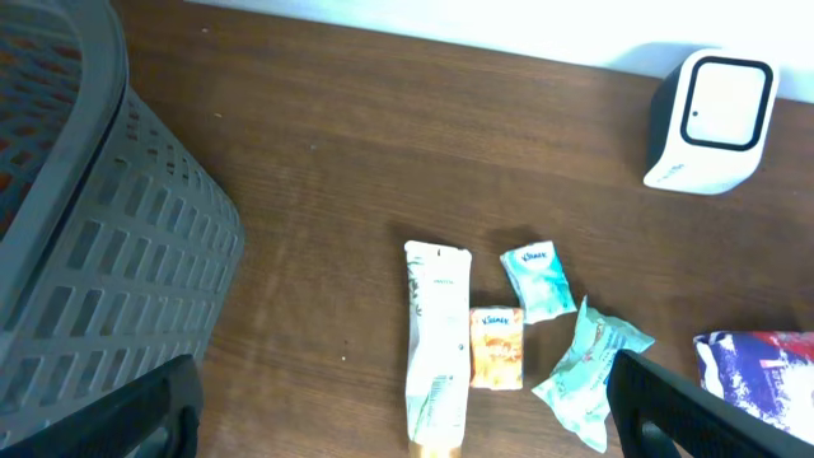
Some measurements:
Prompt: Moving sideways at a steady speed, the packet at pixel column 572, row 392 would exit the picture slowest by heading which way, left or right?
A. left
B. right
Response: A. left

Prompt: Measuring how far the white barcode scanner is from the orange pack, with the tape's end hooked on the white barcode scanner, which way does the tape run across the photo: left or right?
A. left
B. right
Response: A. left

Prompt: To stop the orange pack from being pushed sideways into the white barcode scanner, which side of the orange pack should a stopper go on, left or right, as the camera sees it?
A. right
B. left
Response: A. right

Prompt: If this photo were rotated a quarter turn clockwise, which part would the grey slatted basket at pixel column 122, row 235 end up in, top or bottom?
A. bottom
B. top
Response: B. top

